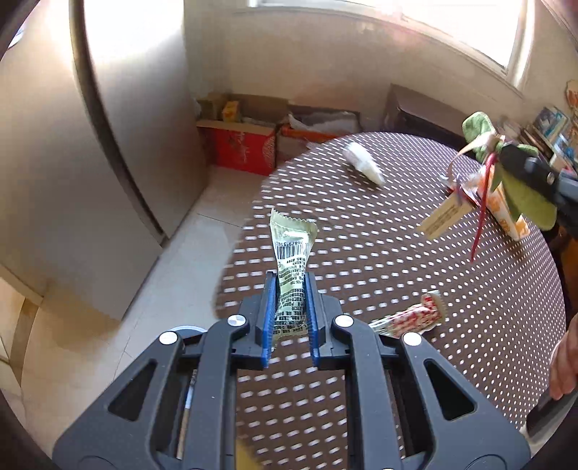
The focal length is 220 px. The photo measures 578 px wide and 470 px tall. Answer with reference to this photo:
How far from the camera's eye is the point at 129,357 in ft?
1.943

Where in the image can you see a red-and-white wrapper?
[409, 320]

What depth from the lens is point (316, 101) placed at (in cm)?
103.1

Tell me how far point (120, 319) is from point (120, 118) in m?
0.753

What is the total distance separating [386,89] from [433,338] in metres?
1.083

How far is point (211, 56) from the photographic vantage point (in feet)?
3.031

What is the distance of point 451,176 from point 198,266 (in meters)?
0.925

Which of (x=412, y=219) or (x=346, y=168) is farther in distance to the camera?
(x=346, y=168)

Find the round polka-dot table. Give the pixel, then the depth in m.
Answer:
(379,274), 0.178 m

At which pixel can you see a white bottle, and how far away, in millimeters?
(362,162), 250 millimeters

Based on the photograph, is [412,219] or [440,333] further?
[412,219]

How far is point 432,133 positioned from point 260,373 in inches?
30.64

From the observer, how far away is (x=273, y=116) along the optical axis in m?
1.171

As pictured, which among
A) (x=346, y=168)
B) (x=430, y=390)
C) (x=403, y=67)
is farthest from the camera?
(x=403, y=67)

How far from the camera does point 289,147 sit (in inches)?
38.27

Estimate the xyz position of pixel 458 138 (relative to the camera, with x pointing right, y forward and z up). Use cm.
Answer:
(56.3, 55.1, 28.4)

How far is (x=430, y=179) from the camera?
267mm

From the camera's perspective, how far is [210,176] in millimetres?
1214

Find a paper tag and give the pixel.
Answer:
(445, 216)

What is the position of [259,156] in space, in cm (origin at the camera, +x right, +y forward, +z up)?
(-16.2, 113.9, 35.5)

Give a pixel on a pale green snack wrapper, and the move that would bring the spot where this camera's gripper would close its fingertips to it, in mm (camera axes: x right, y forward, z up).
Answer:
(292, 248), offset (1, -2, 20)

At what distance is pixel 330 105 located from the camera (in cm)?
103.0
